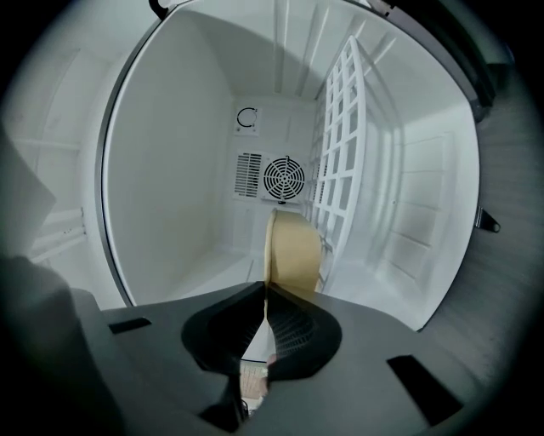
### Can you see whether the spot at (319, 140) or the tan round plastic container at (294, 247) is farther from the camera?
the spot at (319, 140)

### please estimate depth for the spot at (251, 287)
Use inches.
Maybe 3.8 in.

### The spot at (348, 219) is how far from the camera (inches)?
Maybe 3.9 in.

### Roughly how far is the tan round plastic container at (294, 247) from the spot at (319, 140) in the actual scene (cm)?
Close to 19.0 cm.

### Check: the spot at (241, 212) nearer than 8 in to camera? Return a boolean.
False

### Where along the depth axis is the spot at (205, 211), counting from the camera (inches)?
Depth: 9.3 in.

